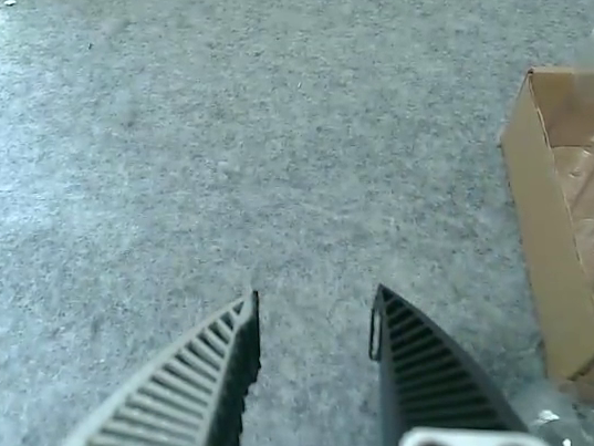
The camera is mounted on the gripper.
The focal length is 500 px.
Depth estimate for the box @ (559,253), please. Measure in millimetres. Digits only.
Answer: 193
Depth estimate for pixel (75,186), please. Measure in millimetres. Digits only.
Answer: 271
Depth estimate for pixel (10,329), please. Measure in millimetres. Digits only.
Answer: 230
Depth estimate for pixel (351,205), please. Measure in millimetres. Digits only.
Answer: 247
